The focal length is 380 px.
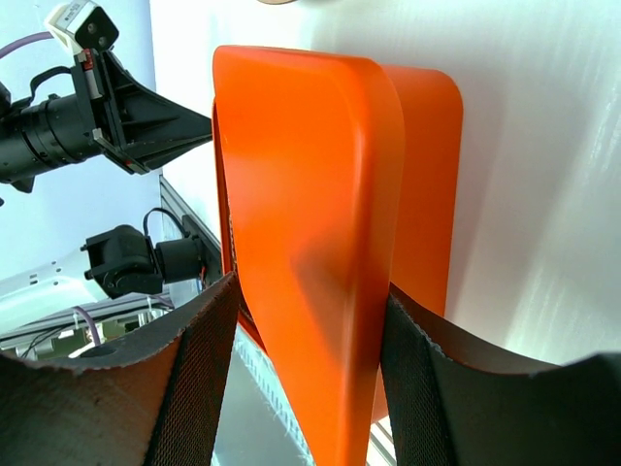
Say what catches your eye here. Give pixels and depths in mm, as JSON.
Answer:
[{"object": "lid", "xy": [310, 194], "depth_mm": 124}]

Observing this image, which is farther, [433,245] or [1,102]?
[1,102]

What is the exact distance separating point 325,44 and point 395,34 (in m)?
0.066

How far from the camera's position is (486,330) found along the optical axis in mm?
180

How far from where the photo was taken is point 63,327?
776mm

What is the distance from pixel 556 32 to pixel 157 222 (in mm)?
831

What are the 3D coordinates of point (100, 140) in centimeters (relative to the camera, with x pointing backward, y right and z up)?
(-31.2, -17.5, 7.6)

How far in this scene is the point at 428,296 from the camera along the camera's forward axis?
0.181 metres

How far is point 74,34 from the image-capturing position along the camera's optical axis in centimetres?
32.3

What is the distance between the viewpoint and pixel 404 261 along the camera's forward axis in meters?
0.158

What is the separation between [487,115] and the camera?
163 millimetres

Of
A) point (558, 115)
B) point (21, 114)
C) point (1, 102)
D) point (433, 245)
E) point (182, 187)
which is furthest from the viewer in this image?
point (182, 187)

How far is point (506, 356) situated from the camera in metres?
0.069

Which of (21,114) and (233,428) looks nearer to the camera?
(21,114)

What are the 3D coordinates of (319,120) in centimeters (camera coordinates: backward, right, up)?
(-10.9, 0.2, 3.2)

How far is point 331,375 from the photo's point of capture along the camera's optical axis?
132mm

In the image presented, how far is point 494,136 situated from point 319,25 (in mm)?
155

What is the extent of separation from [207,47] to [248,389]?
43.2 cm
